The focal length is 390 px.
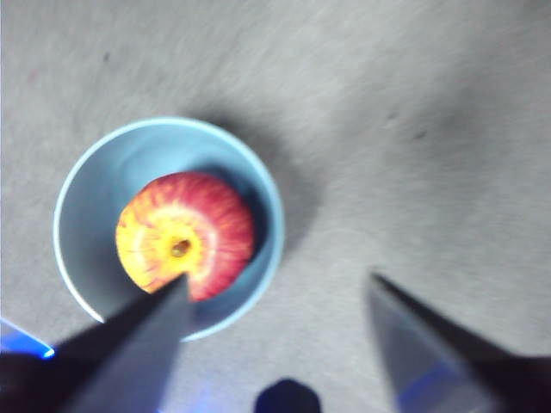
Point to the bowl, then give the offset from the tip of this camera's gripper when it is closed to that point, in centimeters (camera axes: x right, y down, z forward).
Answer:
(90, 184), offset (-11.0, -3.8, 9.0)

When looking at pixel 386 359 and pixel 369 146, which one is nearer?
pixel 386 359

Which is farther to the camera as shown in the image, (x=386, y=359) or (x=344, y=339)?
(x=344, y=339)

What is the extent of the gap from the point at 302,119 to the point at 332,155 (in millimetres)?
33

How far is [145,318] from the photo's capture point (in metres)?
0.094

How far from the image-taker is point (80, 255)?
0.724ft

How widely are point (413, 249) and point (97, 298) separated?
0.206 m

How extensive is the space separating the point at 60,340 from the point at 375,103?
271mm

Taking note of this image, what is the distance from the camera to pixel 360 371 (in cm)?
27.6

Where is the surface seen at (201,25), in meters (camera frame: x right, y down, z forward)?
(-0.055, -0.122, 0.264)

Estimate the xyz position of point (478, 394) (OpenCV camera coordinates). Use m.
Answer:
(0.036, 0.035, 0.072)

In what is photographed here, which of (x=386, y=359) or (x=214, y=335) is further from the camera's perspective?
(x=214, y=335)

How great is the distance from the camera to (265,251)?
0.769 feet

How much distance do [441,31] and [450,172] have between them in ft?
0.325

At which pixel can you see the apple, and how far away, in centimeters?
(185,235), 20.4 centimeters

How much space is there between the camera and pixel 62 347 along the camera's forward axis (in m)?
0.080

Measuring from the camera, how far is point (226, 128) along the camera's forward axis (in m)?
0.268

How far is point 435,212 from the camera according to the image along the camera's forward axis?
27.7cm

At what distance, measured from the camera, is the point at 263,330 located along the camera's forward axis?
27.2 centimetres
